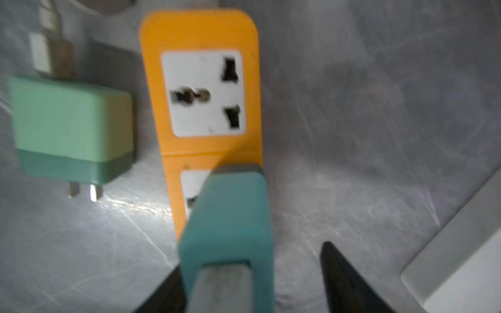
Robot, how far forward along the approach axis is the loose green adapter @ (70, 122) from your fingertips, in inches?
Still 0.8in.
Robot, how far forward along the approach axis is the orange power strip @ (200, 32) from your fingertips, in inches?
Still 0.9in.
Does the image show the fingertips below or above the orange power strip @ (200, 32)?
The fingertips appear below the orange power strip @ (200, 32) in the image.
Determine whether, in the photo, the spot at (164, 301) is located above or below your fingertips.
The spot at (164, 301) appears below the fingertips in the photo.
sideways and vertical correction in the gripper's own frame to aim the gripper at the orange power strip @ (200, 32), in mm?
It's 25mm to the left and 97mm up.
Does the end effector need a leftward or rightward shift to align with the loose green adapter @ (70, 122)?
Left, judging by the image.
